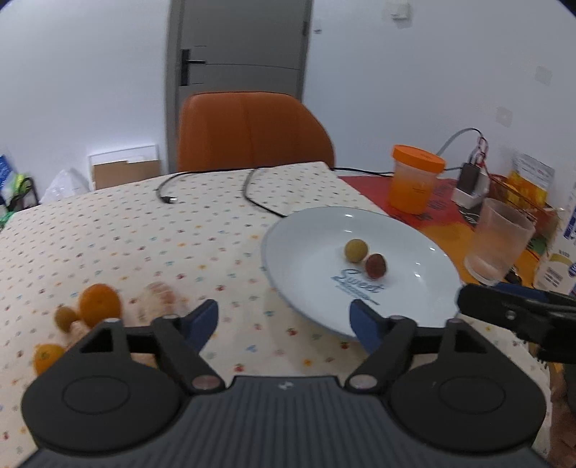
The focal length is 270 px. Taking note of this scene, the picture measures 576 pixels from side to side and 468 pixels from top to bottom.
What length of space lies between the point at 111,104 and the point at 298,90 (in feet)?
3.972

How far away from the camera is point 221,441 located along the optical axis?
40 mm

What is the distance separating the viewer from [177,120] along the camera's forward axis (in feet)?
4.628

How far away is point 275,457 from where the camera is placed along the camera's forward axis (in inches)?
1.45

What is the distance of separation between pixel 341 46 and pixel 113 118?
1.373 meters

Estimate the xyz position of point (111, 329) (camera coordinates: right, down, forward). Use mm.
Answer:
(-64, 33, 79)

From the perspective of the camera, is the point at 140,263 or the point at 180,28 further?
the point at 180,28

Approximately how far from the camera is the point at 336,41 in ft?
3.828

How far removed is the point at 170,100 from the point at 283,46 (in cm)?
78.3

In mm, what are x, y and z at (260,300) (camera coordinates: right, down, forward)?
(-24, 56, 246)

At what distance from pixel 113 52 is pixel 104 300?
1.642 metres

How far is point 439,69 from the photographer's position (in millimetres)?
689

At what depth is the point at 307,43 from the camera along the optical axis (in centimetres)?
140.5

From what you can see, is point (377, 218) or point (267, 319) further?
point (377, 218)

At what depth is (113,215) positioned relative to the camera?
348 mm

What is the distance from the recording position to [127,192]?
0.414 m

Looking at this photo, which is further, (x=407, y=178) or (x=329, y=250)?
(x=407, y=178)
